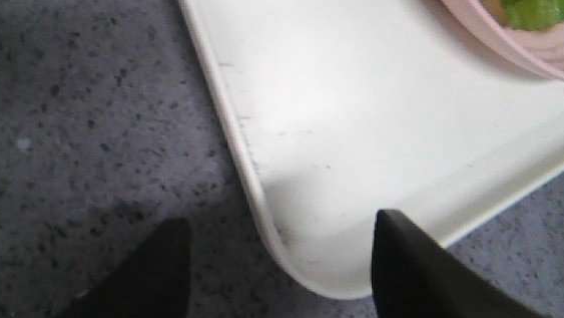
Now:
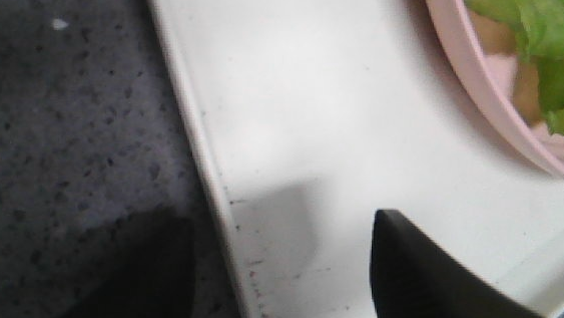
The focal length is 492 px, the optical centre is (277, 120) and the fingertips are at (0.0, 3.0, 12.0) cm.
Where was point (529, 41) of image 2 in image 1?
out of view
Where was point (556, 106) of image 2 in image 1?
out of view
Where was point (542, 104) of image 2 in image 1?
[503, 0]
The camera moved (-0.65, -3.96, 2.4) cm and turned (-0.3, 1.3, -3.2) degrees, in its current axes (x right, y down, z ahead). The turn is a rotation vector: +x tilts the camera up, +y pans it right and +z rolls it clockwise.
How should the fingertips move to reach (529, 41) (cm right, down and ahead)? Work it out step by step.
Match in image 1: out of view, so can't triangulate
Depth by eye ≈ 16.3 cm
Right of the camera = (x - centre x) · depth / focal length = (529 - 277) · 16.3 / 492 = 8.3 cm
Down from the camera = (y - centre y) · depth / focal length = (41 - 120) · 16.3 / 492 = -2.6 cm
From the fingertips = (right, down, depth) - fingertips = (8.3, -2.6, 16.3) - (0.0, 3.0, 12.0) = (8.3, -5.6, 4.3) cm
Between the fingers? no
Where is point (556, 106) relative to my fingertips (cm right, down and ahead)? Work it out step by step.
Match in image 1: out of view, so can't triangulate
Depth by eye ≈ 18.4 cm
Right of the camera = (x - centre x) · depth / focal length = (556 - 277) · 18.4 / 492 = 10.4 cm
Down from the camera = (y - centre y) · depth / focal length = (106 - 120) · 18.4 / 492 = -0.5 cm
From the fingertips = (right, down, depth) - fingertips = (10.4, -0.5, 18.4) - (0.0, 3.0, 12.0) = (10.4, -3.5, 6.4) cm
Between the fingers? no
